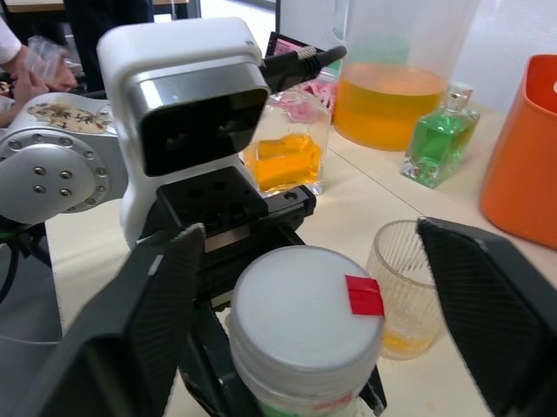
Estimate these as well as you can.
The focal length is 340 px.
Which of point <40, 193> and the cap at <307, 307> is at the front, depth-wise?
Options: point <40, 193> | the cap at <307, 307>
-> the cap at <307, 307>
From this vantage point, how far off is point <321, 262>?
Options: 10.7cm | 6.9cm
-> 10.7cm
between point <176, 355> and point <339, 268> which is further from camera
Options: point <339, 268> | point <176, 355>
-> point <339, 268>
Check whether the distance from the camera to point <385, 207> exceeds 90cm.
Options: No | Yes
-> No
Which is farther from the spot the photo was taken from, point <79, 181> or point <322, 89>?
Options: point <322, 89> | point <79, 181>
-> point <322, 89>
distance from point <322, 89> to the cap at <307, 307>?
Options: 20.0cm | 39.4cm | 28.0cm | 55.3cm
-> 55.3cm
Please give distance of point <176, 355> from point <79, 181>.
Options: 9.0cm | 5.6cm | 14.6cm
-> 14.6cm
How far from point <385, 207> is point <321, 262>?
Options: 34.8cm | 48.8cm
-> 34.8cm
